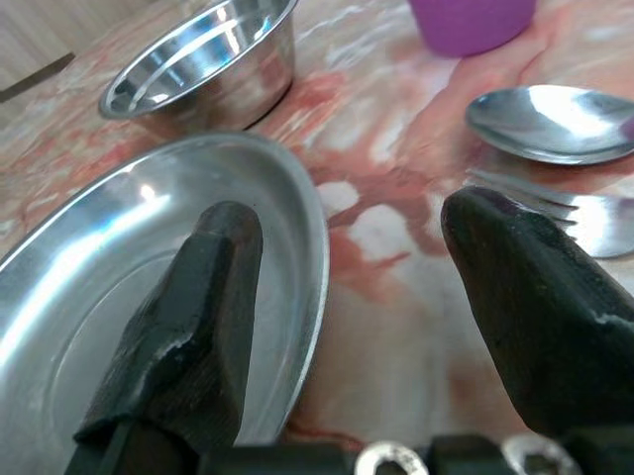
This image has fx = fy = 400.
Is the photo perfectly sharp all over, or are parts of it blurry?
Parts of it are blurry, especially toward the background.
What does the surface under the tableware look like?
It has a marble-like pattern in reddish and whitish tones.
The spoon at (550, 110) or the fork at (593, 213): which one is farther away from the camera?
the spoon
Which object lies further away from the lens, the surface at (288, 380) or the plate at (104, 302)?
the plate at (104, 302)
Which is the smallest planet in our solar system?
Mercury
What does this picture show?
Two dark gripper fingers reach over a table holding a metal plate, a metal bowl, a spoon, a fork and a purple cup.
